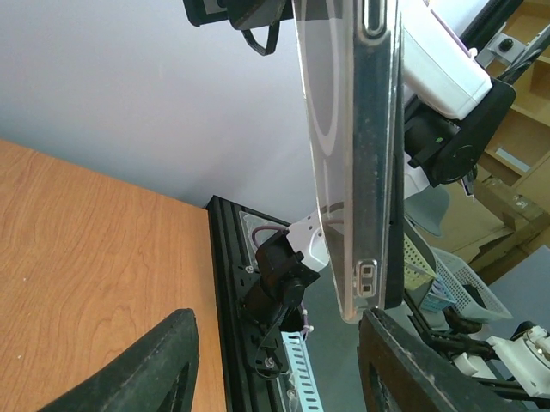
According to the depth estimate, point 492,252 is 303.3 centimeters from the camera.
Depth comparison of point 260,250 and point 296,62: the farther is point 296,62.
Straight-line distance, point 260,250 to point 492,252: 327.2 centimeters.
